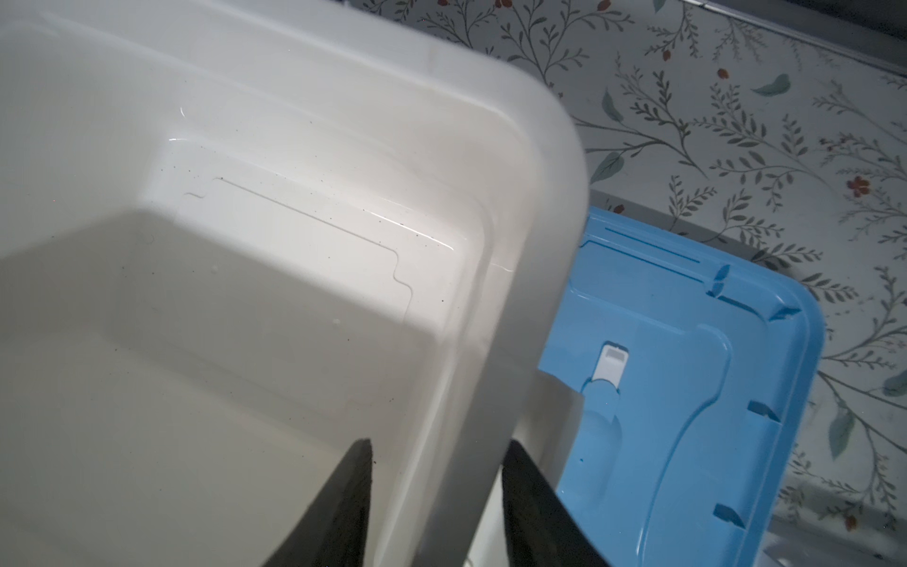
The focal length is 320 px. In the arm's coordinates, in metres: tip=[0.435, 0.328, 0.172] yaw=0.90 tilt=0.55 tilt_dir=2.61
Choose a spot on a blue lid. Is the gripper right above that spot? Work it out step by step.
Blue lid: at (678, 457)
Where the gripper would land: (433, 457)
Gap right in the picture ≈ 0.168 m
Gap up in the picture ≈ -0.063 m
Picture right, in the arm's axes = (cos(yaw), sin(yaw)) = (cos(0.90), sin(0.90)) = (0.622, 0.783)
Picture up, in the arm's axes = (-sin(yaw), cos(yaw)) = (-0.783, 0.622)
Move = gap right · picture right + gap up · picture up = 0.168 · (0.622, 0.783) + (-0.063) · (-0.783, 0.622) = (0.154, 0.092) m
New position = tip + move = (0.435, 0.328) + (0.154, 0.092) = (0.589, 0.420) m
Length of the move = √(0.154² + 0.092²) = 0.179 m
Lined up (within 0.02 m)? 0.179 ≥ 0.02, so no
